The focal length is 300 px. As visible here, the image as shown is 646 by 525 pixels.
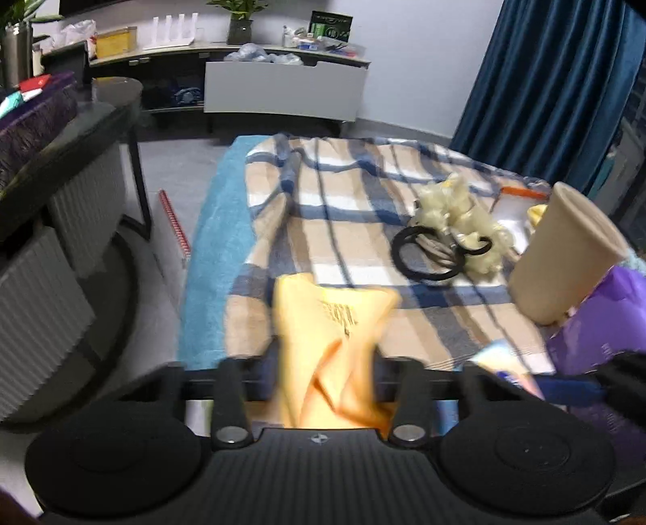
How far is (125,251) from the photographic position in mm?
644

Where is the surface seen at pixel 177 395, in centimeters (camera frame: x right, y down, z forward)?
(-4.0, 3.3, 7.2)

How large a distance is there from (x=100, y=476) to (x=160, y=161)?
125.6 cm

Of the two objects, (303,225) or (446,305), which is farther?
(303,225)

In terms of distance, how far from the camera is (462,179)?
23.7cm

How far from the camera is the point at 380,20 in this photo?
1.092 meters

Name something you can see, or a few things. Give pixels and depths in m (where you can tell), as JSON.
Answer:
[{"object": "cream scrunchie", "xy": [464, 213], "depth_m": 0.241}, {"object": "plaid blanket", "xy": [343, 194], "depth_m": 0.289}, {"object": "blue towel", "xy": [218, 250], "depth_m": 0.213}, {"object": "crumpled yellow cloth", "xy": [331, 347]}]

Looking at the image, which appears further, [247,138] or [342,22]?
[342,22]

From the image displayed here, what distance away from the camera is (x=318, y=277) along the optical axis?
20.8 cm

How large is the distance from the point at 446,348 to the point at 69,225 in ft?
1.397

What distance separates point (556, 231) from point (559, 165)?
109.7 cm

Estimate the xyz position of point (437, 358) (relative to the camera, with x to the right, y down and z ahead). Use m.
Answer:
(0.072, 0.052, 0.175)

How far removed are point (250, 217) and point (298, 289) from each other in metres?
0.102

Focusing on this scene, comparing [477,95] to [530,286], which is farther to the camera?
[477,95]

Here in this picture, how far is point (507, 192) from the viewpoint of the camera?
300mm

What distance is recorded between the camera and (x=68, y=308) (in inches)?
9.64

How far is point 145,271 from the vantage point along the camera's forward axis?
0.646 m

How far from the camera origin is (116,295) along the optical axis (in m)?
0.557
